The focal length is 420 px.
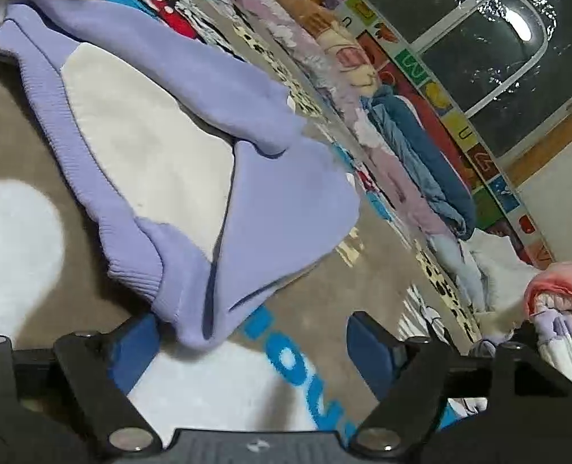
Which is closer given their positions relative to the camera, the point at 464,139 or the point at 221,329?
the point at 221,329

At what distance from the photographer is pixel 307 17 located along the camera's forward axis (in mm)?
1400

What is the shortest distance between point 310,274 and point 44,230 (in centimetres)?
18.7

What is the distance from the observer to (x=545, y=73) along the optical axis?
1564 mm

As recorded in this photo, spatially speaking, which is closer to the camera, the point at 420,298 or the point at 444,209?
the point at 420,298

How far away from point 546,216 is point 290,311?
1.84 metres

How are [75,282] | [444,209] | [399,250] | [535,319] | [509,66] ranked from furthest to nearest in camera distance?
[509,66]
[444,209]
[399,250]
[535,319]
[75,282]

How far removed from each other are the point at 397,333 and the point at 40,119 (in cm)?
32.4

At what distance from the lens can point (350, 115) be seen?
4.261 ft

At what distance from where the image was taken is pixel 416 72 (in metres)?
1.66

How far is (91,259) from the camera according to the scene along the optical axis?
0.456 feet

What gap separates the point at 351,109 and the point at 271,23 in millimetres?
413

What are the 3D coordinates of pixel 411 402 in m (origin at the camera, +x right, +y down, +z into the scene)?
(0.023, 0.031, 0.070)

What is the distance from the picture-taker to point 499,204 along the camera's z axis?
1656 millimetres

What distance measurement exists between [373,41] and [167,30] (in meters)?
1.65

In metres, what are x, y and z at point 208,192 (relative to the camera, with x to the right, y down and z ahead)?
(-0.041, -0.021, 0.220)

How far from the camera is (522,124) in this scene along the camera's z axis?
164.8cm

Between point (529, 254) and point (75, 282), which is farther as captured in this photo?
point (529, 254)

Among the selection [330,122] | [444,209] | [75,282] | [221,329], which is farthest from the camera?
[444,209]

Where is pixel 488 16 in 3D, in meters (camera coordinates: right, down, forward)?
(0.937, -0.963, 1.567)

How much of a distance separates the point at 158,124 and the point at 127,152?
4.5 cm

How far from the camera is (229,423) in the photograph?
5.44 inches

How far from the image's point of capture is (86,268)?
135mm
